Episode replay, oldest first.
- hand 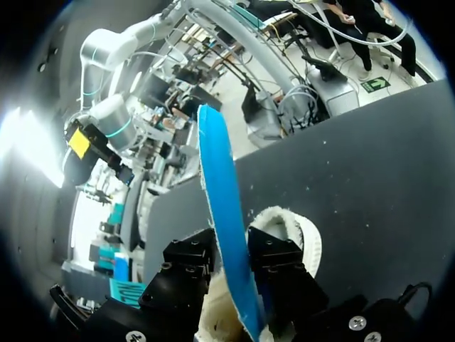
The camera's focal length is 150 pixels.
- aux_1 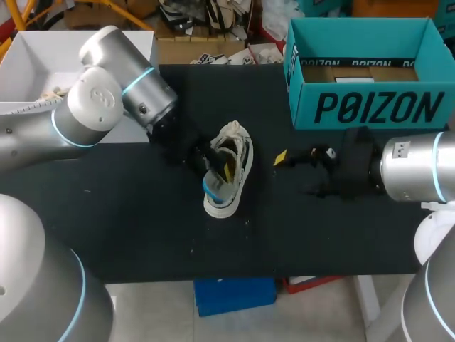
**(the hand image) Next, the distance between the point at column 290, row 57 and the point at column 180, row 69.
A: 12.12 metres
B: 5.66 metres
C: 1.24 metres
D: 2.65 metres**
D: 2.65 metres

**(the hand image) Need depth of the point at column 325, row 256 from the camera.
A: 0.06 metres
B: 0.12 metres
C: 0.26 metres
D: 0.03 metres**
B: 0.12 metres

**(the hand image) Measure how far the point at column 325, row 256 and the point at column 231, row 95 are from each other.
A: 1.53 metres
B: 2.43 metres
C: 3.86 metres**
B: 2.43 metres

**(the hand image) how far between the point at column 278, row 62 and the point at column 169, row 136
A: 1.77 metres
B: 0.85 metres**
A: 1.77 metres

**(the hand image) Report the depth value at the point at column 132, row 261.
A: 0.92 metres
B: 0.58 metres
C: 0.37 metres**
A: 0.92 metres

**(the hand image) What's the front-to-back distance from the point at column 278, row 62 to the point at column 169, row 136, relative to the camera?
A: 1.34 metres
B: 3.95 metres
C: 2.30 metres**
A: 1.34 metres

